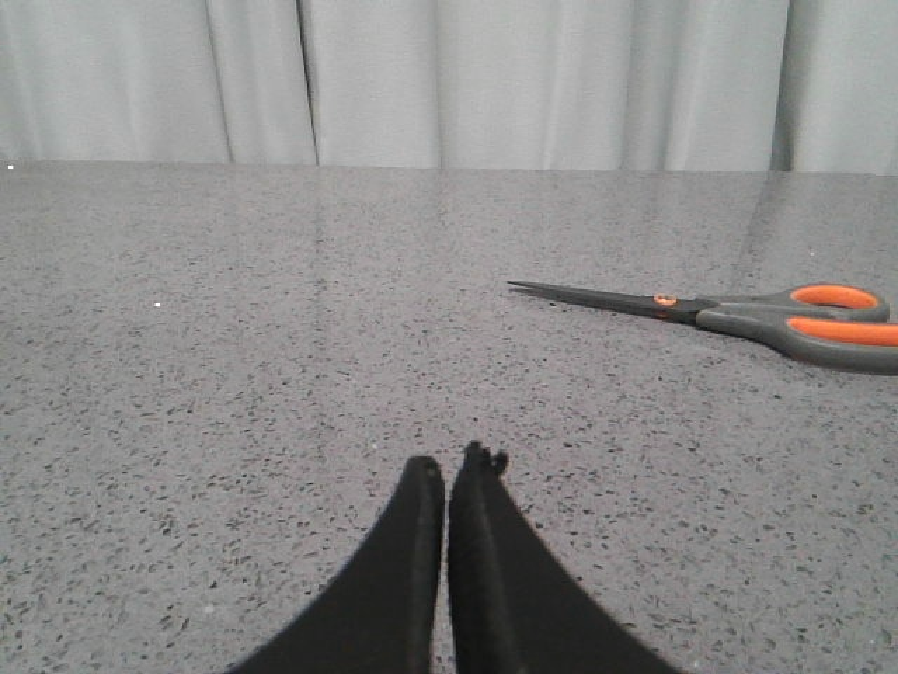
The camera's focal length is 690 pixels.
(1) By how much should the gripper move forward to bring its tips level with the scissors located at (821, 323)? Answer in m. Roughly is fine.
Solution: 0.20
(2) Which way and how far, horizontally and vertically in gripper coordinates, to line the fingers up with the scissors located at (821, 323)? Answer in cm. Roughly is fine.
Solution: 17 right; 5 down
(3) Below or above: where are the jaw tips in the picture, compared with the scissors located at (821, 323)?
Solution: below
